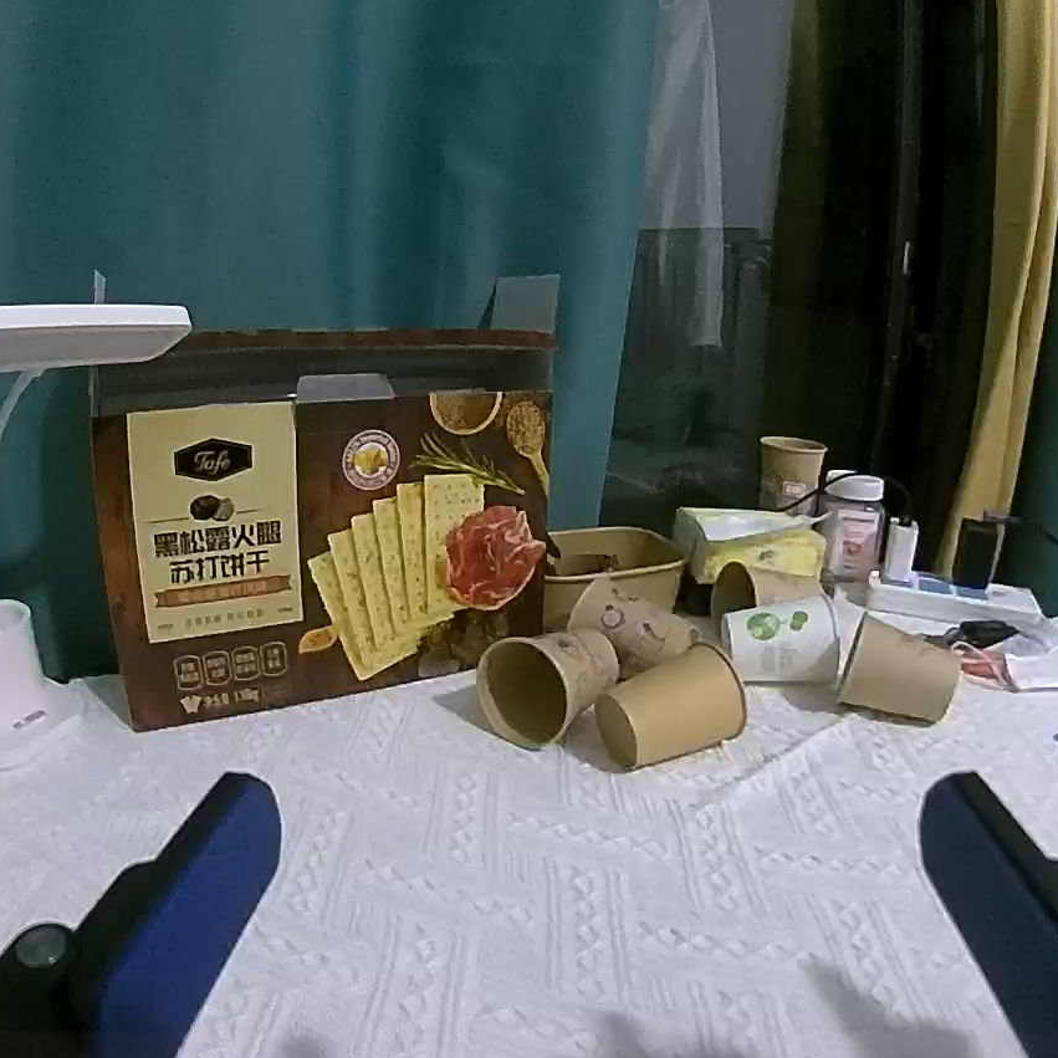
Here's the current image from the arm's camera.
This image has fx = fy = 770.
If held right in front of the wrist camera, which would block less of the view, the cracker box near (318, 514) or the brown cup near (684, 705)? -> the brown cup
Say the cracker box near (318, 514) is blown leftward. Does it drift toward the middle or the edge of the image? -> the edge
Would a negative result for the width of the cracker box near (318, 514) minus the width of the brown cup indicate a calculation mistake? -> yes
